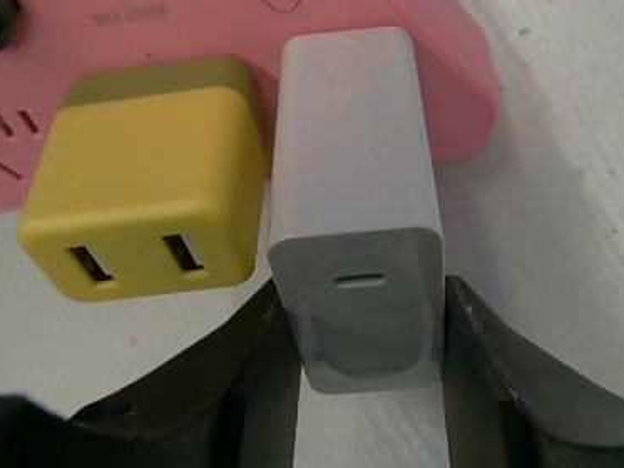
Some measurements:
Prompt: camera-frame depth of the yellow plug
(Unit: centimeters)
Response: roughly 11.6cm

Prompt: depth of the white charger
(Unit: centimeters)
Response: roughly 11.0cm

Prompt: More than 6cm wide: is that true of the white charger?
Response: no

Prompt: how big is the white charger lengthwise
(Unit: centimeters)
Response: roughly 7.3cm

